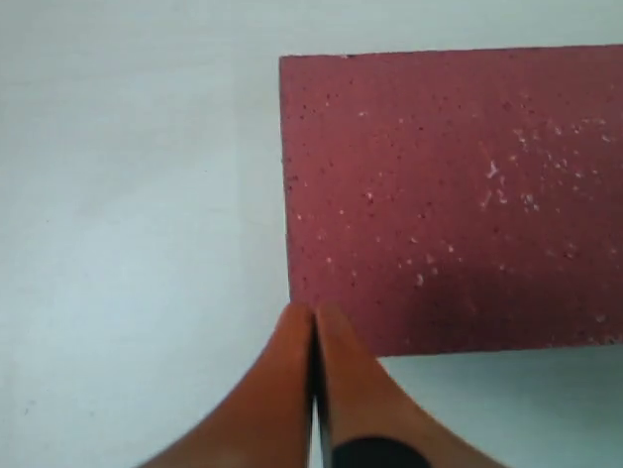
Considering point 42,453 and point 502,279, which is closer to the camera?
point 502,279

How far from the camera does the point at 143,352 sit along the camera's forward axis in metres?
0.225

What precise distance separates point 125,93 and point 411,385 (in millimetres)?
194

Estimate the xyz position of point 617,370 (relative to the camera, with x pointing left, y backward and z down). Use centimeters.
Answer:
(-14.4, -23.6, 6.4)

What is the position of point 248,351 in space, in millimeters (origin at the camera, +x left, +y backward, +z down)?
(29, -227, 54)

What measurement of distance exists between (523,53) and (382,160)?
7.1 cm

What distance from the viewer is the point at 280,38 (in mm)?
241

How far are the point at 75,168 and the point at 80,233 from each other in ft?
0.102

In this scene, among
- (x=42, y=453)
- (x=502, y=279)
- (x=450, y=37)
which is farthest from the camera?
(x=450, y=37)

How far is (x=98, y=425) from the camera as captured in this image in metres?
0.222

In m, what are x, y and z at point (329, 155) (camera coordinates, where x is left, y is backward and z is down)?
(-0.007, -0.182, -0.030)

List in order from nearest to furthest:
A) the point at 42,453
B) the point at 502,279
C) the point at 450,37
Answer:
the point at 502,279
the point at 42,453
the point at 450,37

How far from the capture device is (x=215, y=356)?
0.227 metres

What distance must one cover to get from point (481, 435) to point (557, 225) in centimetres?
10.7

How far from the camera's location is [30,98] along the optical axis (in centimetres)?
23.2

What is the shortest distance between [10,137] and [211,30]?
0.355ft

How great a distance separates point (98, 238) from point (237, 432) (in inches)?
7.27

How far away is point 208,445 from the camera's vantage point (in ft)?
0.212

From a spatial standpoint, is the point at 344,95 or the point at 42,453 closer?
the point at 344,95

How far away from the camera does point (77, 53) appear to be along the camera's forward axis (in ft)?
0.770

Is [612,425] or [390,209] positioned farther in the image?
[612,425]

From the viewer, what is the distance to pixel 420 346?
17.3cm

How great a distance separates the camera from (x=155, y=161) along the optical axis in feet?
0.762
